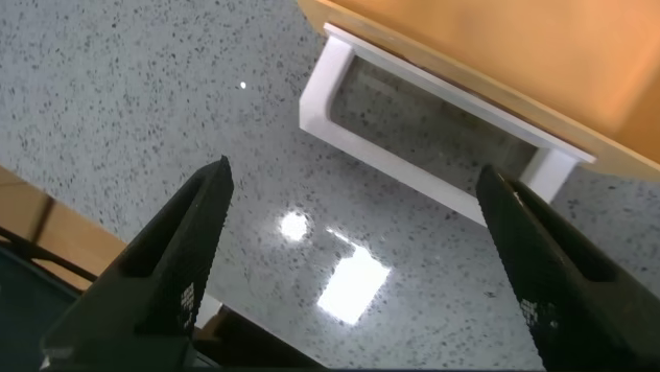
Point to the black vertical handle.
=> I don't see a black vertical handle.
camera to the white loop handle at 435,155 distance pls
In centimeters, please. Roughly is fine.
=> 22 centimetres
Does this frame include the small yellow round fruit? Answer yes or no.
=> no
